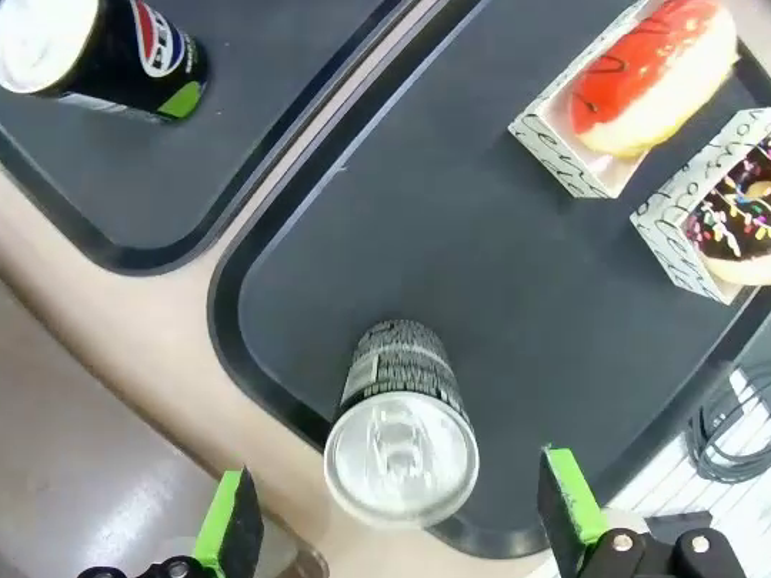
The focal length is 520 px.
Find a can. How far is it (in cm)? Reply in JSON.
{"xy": [401, 457], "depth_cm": 16.8}
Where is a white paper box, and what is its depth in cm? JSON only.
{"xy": [588, 173], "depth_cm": 19.9}
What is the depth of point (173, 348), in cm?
28.3
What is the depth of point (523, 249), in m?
0.263
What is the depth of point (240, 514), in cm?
11.8
